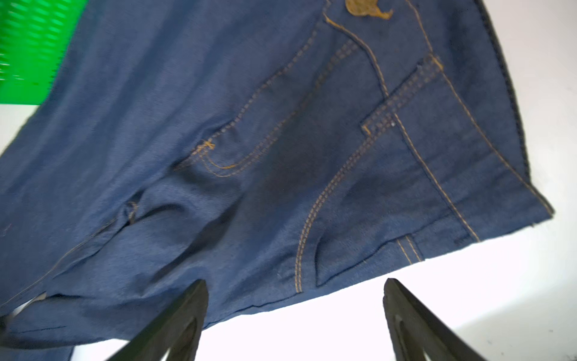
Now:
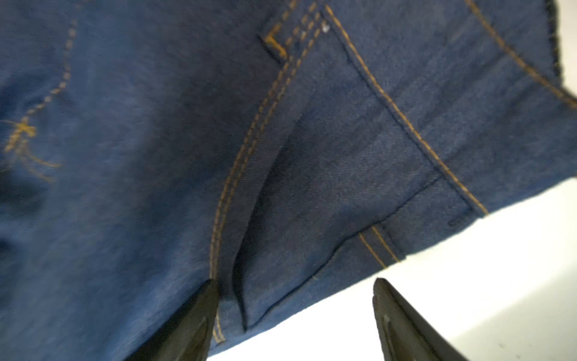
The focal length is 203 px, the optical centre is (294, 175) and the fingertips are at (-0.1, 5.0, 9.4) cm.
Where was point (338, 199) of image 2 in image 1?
[387, 215]
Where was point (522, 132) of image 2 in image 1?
[499, 195]
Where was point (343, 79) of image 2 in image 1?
[398, 148]
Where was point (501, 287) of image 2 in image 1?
[490, 297]
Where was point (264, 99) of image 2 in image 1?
[353, 153]
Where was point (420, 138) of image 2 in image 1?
[440, 188]
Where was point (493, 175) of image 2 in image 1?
[482, 216]
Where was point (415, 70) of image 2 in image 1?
[441, 150]
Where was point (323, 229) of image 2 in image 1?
[375, 231]
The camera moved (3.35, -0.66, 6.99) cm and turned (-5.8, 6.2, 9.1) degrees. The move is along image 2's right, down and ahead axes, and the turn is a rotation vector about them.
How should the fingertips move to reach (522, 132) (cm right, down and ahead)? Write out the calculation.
Match in image 1: (499, 195)
Lens distortion: small
Corrected for the turn = (499, 195) rotated by (5.8, -6.2, -9.1) degrees = (458, 146)
Parallax in x = 458 - 522 = -64 px
Pixels from centre = 458 - 294 = 164 px
Depth = (focal length * move right - pixels from centre * move ahead) / parallax = (203 * 3.35 - 164 * 6.99) / (-64) = (680.05 - 1146.36) / (-64) = -466.31 / (-64) = 7.3 cm
Right of the camera = (x - centre x) * depth / focal length = (522 - 294) * 7.3 / 203 = 8.2 cm
Down from the camera = (y - centre y) * depth / focal length = (132 - 175) * 7.3 / 203 = -1.5 cm
Offset = (right, down, depth) - fingertips = (8.2, -1.5, 7.3) - (-0.1, 5.0, 9.4) = (8.3, -6.5, -2.1) cm
Between the fingers? no
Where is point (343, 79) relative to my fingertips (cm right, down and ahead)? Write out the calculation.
Match in image 1: (398, 148)
Lens distortion: small, but non-square pixels can throw off triangulation
Depth by eye: about 7.6 cm
Right of the camera: about 1.8 cm
Down from the camera: about -3.4 cm
Offset = (right, down, depth) - fingertips = (1.8, -3.4, 7.6) - (-0.1, 5.0, 9.4) = (1.9, -8.4, -1.8) cm
Between the fingers? no
